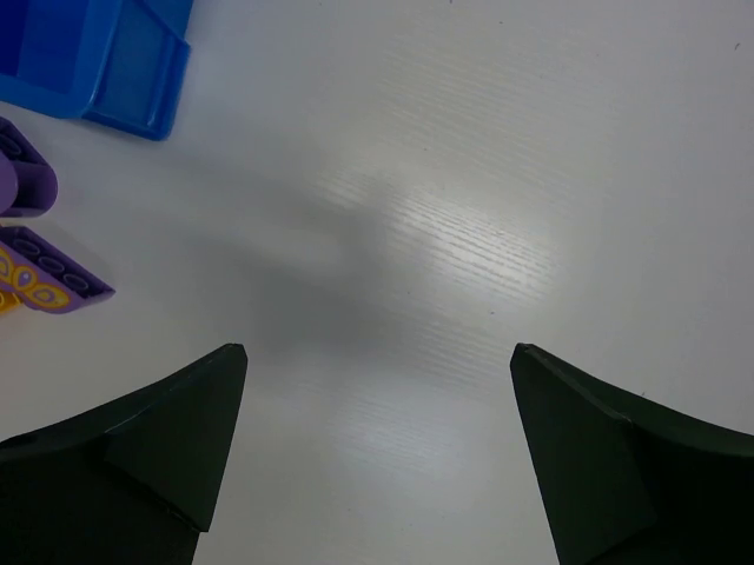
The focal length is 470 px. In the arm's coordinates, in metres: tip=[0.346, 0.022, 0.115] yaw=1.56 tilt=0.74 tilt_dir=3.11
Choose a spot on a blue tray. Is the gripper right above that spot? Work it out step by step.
Blue tray: pixel (103, 61)
Going straight down, the gripper lands at: (375, 299)
Error right in the picture ≈ -0.106 m
Error up in the picture ≈ 0.108 m
Picture right, in the arm's axes = (cos(yaw), sin(yaw)) = (cos(1.56), sin(1.56)) = (0.011, 1.000)
Picture up, in the arm's axes = (-sin(yaw), cos(yaw)) = (-1.000, 0.011)
Move = error right * picture right + error up * picture up = -0.106 * (0.011, 1.000) + 0.108 * (-1.000, 0.011) = (-0.109, -0.105) m
New position = tip + move = (0.346, 0.022) + (-0.109, -0.105) = (0.237, -0.083) m
Distance to move = sqrt((-0.109)^2 + (-0.105)^2) = 0.151 m
Lined up (within 0.02 m)? 0.151 >= 0.02, so no
